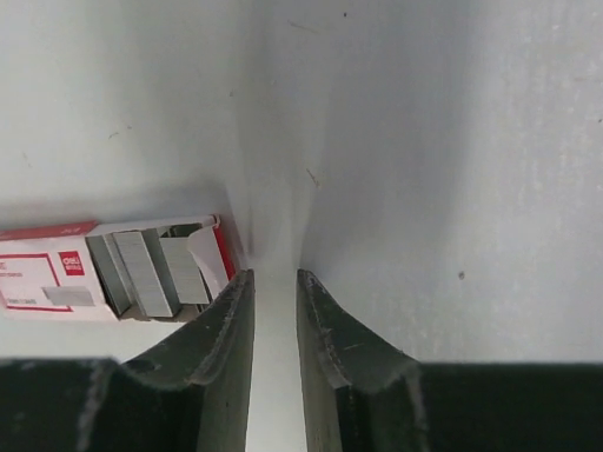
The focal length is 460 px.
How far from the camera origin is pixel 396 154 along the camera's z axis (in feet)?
0.406

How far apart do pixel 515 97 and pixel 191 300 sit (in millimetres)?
124

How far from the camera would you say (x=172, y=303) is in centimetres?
17.3

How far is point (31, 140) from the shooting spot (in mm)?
167

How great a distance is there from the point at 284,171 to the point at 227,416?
0.079 metres

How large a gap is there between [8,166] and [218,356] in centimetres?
14.9

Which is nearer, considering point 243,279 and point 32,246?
point 243,279

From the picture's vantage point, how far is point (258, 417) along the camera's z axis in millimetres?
198

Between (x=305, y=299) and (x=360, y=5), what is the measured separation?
7.2 cm

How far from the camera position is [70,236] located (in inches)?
6.71

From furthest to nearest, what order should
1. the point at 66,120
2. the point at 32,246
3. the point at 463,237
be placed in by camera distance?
the point at 32,246
the point at 66,120
the point at 463,237

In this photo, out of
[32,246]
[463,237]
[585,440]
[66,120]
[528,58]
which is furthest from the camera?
[32,246]

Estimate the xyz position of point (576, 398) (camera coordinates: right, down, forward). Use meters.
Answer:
(0.020, 0.012, 0.033)

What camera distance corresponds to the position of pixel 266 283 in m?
0.160

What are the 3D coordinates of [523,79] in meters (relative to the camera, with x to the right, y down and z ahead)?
(0.050, -0.033, 0.106)

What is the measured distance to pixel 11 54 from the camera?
0.153m

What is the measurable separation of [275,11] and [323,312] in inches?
3.02

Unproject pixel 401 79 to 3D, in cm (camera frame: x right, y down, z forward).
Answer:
(2.4, -3.6, 11.5)

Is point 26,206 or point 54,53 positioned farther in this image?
point 26,206

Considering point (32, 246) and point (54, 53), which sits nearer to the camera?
point (54, 53)

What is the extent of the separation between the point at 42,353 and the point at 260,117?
0.618 feet

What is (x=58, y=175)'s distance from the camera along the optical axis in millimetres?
170

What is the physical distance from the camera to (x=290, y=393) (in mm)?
183
